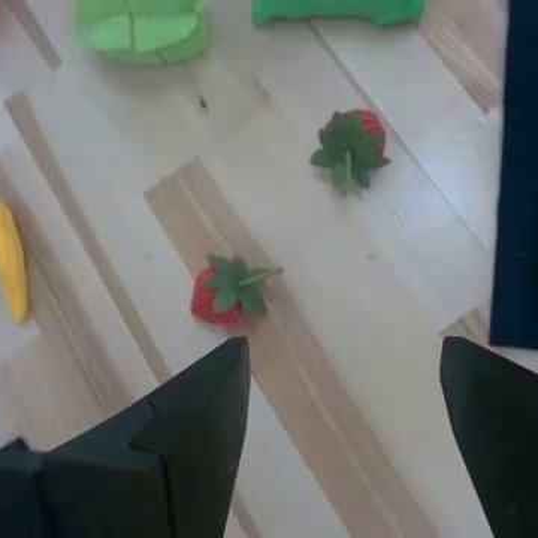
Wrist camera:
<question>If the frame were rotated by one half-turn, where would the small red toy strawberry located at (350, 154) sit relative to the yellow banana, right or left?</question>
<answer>left</answer>
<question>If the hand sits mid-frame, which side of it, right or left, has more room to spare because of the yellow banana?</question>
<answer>right</answer>
